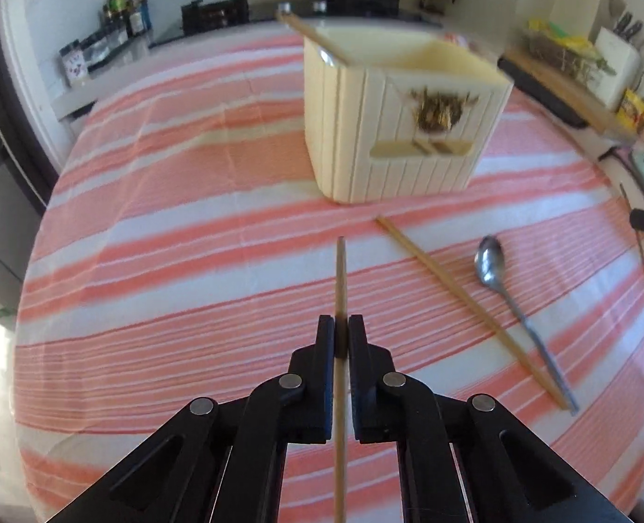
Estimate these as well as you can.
The point at 467,73 has a depth from the camera of 20.5 cm.
The camera sees the point at 229,337 at a depth of 18.5 cm.
The point at 334,232 sits 23.1 cm from the camera.
Comparing the point at 223,200 with the utensil holder at 400,128, the nearer to the camera is the utensil holder at 400,128.
When the point at 193,141 and the point at 141,396 are compared by distance to the camera, the closer is the point at 141,396.
A string stretched from the utensil holder at 400,128 to the point at 334,232 would measure 9.7 cm.
The segment joining the point at 467,73 and the point at 223,200 has a length of 26.1 cm.
